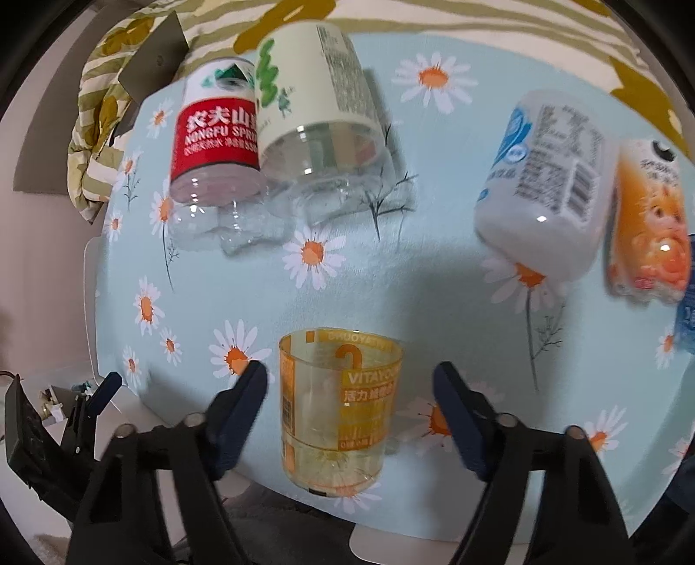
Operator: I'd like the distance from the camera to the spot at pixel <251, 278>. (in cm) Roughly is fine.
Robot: 17
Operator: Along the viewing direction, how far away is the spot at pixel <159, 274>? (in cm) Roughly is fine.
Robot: 21
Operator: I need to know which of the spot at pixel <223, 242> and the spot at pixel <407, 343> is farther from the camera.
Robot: spot at pixel <223, 242>
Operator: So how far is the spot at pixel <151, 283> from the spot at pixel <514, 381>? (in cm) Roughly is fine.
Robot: 31
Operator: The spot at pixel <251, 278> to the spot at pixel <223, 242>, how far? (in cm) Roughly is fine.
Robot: 4
